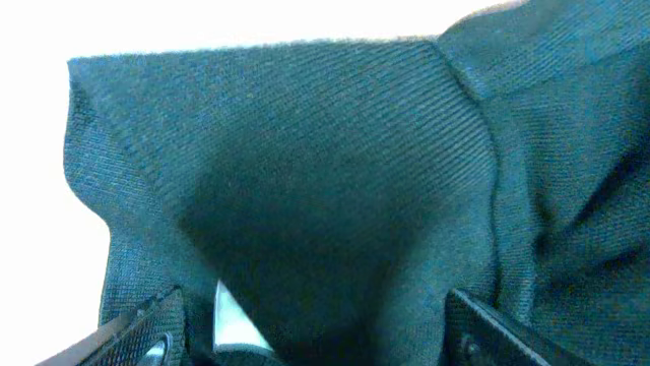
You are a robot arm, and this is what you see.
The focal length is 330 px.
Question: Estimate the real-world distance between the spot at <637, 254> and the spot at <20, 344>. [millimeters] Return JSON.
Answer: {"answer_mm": 204}

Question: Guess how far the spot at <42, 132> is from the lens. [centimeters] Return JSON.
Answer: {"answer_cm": 8.1}

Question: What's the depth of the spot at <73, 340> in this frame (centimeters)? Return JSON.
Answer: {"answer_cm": 9.3}

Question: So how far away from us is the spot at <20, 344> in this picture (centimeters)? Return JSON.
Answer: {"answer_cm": 9.0}

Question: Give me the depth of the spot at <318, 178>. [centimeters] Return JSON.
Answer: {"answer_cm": 10.0}

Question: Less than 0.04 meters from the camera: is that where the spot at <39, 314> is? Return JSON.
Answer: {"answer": false}

